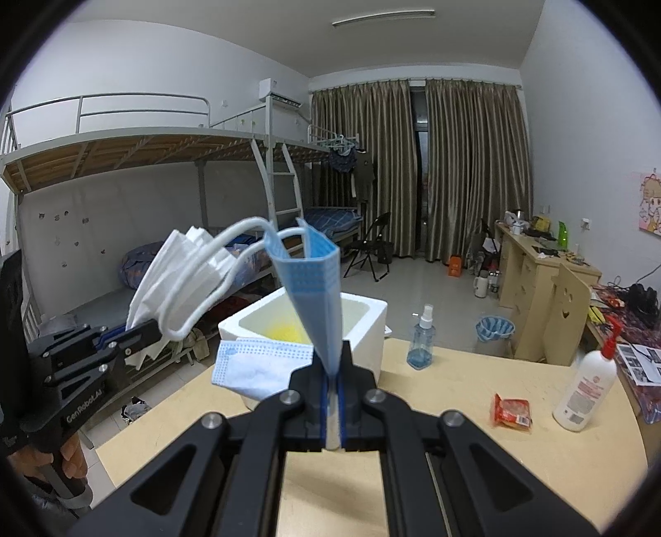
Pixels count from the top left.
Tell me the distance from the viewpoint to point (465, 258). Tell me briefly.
Roughly 3.1 meters from the viewpoint.
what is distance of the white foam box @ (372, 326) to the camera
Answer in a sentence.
The camera is 0.3 meters from the white foam box @ (372, 326).
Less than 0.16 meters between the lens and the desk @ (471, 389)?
no
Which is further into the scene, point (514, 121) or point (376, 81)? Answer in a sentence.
It would be point (376, 81).
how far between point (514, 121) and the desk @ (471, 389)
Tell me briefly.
About 3.6 meters.
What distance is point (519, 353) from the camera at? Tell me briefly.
1.3 meters or so.
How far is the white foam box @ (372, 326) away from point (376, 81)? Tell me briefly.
Somewhere around 4.0 meters.
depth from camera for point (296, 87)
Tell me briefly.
Approximately 3.1 meters.
